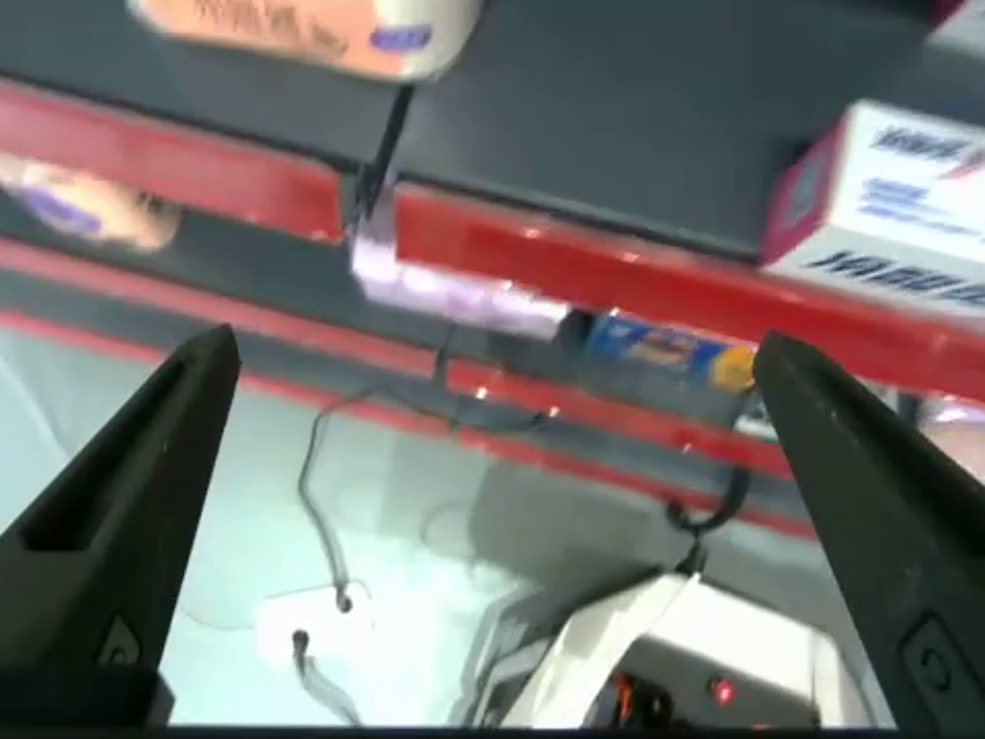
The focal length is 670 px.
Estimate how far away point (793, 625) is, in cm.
87.7
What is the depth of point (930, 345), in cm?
27.1
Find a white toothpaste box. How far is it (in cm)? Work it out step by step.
Pixel: (965, 206)
Edge pixels: (931, 309), (974, 125)
Size in the image = √((974 - 931)² + (309 - 125)²) = 189 px
Physical size ≈ 6.4 cm
Distance = focal length · physical size / size in the image = 670 · 6.4 / 189 = 22.7 cm
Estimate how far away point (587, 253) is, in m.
0.28
